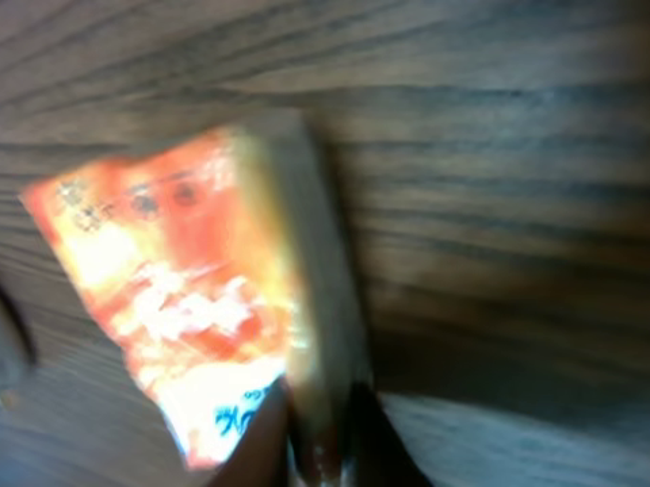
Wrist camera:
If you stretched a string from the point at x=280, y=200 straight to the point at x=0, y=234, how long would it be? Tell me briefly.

Straight line: 154 mm.

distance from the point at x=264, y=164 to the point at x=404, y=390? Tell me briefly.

roughly 58 mm

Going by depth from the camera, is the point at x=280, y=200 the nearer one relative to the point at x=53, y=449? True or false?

true

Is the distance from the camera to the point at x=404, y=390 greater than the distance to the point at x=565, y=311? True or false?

true

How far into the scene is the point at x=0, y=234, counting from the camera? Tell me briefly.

172 mm or so.

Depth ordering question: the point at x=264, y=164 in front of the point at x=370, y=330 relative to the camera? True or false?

true

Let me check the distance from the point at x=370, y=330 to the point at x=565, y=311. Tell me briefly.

approx 39 mm

